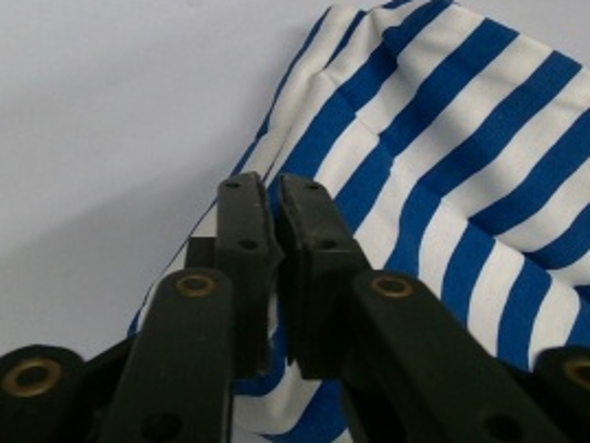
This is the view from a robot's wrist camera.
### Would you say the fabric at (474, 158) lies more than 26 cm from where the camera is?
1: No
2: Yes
1: No

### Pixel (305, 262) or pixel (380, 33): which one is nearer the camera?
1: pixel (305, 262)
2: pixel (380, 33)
1: pixel (305, 262)

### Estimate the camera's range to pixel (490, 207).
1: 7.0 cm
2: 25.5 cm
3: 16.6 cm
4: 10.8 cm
3: 16.6 cm

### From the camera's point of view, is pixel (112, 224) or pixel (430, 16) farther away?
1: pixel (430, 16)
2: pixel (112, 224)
1: pixel (430, 16)

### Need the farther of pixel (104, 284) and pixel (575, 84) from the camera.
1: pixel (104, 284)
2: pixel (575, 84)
2: pixel (575, 84)

